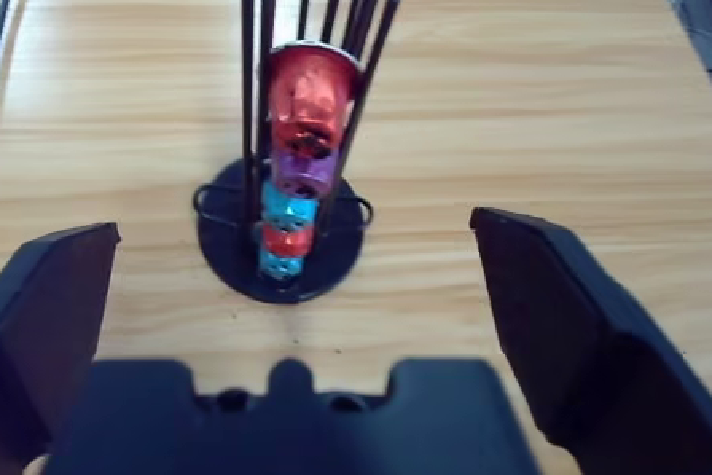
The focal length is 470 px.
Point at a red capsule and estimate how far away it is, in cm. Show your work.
Position in the image: (284, 243)
Edge pixels: (263, 240), (311, 242)
Apparent span = √((311 - 263)² + (242 - 240)²) = 48 px
Physical span ≈ 2.5 cm
Depth = focal length × physical span / apparent span = 470 × 2.5 / 48 = 24.5 cm
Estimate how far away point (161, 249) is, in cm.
30.4
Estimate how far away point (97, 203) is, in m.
0.311
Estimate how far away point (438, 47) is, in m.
0.389
